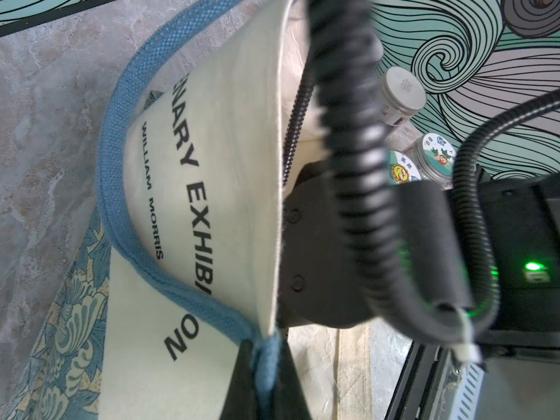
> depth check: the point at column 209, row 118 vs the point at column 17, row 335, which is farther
the point at column 17, row 335
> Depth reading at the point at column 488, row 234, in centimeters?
9.6 centimeters
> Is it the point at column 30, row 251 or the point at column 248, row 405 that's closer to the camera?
the point at column 248, row 405
